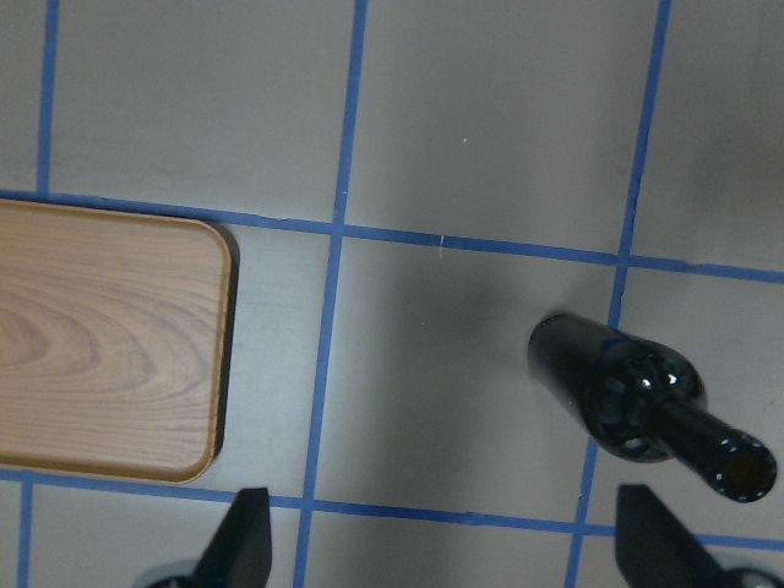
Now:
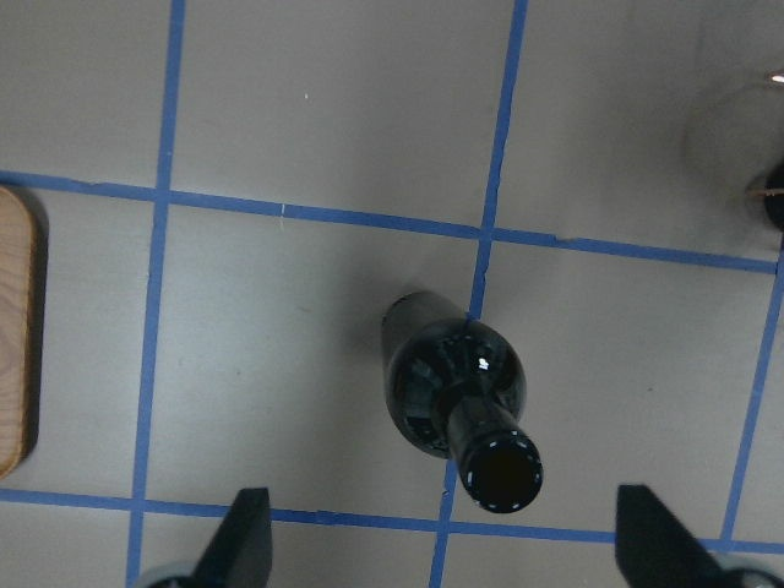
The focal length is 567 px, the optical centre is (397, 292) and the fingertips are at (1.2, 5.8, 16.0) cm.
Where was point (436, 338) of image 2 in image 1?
[623, 359]
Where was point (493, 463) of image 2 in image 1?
[737, 464]
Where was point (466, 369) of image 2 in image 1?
[659, 384]
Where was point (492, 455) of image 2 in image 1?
[735, 457]
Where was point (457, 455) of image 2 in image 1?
[688, 457]
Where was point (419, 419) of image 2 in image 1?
[617, 427]
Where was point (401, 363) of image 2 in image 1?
[595, 380]
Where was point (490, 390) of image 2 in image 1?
[686, 400]
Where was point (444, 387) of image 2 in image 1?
[647, 401]
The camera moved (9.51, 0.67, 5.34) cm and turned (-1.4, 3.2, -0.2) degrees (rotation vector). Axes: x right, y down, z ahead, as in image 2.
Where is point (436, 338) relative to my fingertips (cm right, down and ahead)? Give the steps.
Match in image 1: (623, 359)
Lens distortion: small
Corrected for the turn = (623, 359) rotated by (1.4, -3.2, 0.2) degrees = (586, 344)
Disparity in x = 586 - 436 = 150 px
Pixels from centre = 586 - 397 = 189 px
Depth = (focal length * move right - pixels from centre * move ahead) / disparity = (567 * 9.51 - 189 * 5.34) / 150 = (5392.17 - 1009.26) / 150 = 4382.91 / 150 = 29.2 cm
Right of the camera = (x - centre x) * depth / focal length = (436 - 397) * 29.2 / 567 = 2.0 cm
Down from the camera = (y - centre y) * depth / focal length = (338 - 292) * 29.2 / 567 = 2.4 cm
From the fingertips = (right, down, depth) - fingertips = (2.0, 2.4, 29.2) - (1.2, 5.8, 16.0) = (0.8, -3.4, 13.2) cm
Between the fingers? no
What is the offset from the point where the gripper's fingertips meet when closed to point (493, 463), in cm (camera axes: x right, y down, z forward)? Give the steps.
Match in image 1: (737, 464)
Lens distortion: small
Corrected for the turn = (737, 464) rotated by (1.4, -3.2, 0.2) degrees = (693, 445)
Disparity in x = 693 - 493 = 200 px
Pixels from centre = 693 - 397 = 296 px
Depth = (focal length * move right - pixels from centre * move ahead) / disparity = (567 * 9.51 - 296 * 5.34) / 200 = (5392.17 - 1580.64) / 200 = 3811.53 / 200 = 19.1 cm
Right of the camera = (x - centre x) * depth / focal length = (493 - 397) * 19.1 / 567 = 3.2 cm
Down from the camera = (y - centre y) * depth / focal length = (463 - 292) * 19.1 / 567 = 5.8 cm
From the fingertips = (right, down, depth) - fingertips = (3.2, 5.8, 19.1) - (1.2, 5.8, 16.0) = (2.0, 0.0, 3.1) cm
Between the fingers? no
